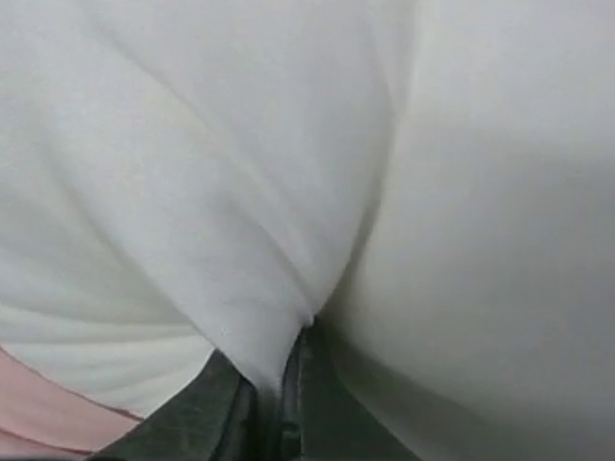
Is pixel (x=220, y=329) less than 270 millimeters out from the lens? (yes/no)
Yes.
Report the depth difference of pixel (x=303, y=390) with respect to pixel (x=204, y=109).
-25 millimeters.
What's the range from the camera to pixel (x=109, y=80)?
129 millimeters.
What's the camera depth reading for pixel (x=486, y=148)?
109 millimeters.
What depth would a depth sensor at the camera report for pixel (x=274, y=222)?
126 millimeters.
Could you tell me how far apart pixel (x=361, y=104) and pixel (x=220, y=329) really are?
44 millimeters.
